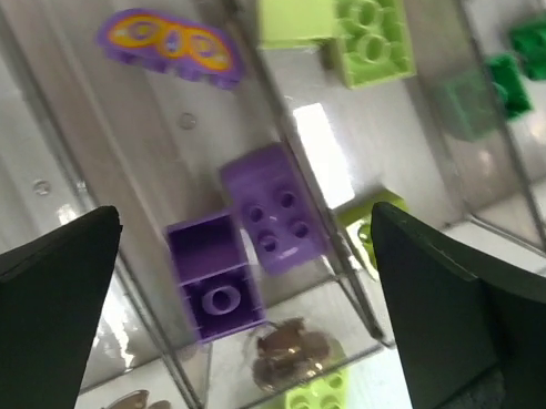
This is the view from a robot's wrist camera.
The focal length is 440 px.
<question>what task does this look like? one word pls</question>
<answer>Sorting</answer>
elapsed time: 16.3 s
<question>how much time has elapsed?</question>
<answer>16.3 s have elapsed.</answer>
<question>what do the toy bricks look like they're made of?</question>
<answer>They look like plastic.</answer>
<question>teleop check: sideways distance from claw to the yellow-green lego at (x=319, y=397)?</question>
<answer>right 3.5 centimeters</answer>
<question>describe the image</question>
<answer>A gripper's dark fingers reach over a clear compartmented bin with purple, lime and green toy bricks in separate sections.</answer>
